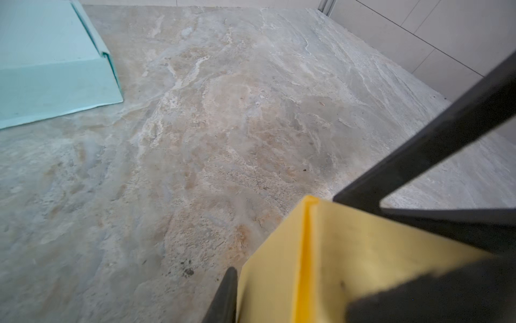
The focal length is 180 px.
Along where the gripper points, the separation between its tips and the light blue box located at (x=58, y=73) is 4 inches.
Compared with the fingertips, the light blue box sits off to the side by 6 inches left.
